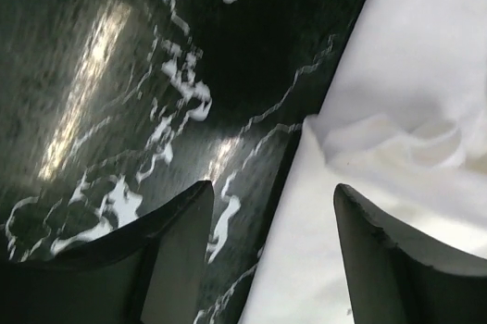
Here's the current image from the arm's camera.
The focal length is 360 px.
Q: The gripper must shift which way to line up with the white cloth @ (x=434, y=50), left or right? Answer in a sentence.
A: Pretty sure it's right.
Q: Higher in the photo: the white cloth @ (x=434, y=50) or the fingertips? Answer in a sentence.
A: The white cloth @ (x=434, y=50) is higher in the photo.
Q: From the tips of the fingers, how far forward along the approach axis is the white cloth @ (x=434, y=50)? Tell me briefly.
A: About 75 millimeters along the axis.
